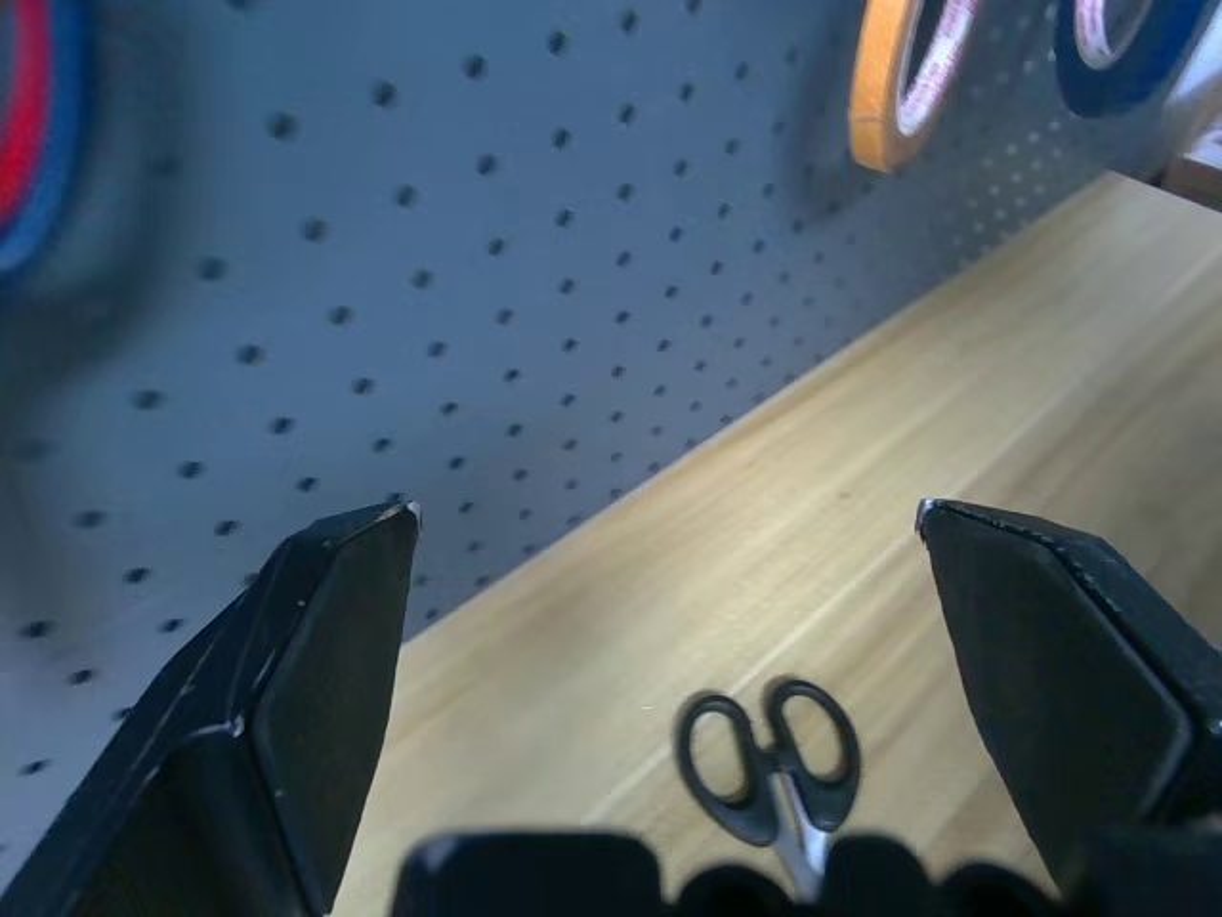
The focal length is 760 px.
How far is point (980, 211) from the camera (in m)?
0.429
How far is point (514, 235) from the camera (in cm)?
21.6
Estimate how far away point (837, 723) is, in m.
0.274
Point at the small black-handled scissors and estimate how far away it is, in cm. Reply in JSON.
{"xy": [821, 801], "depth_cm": 25.4}
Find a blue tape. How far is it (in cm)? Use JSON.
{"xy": [69, 113], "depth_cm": 12.5}
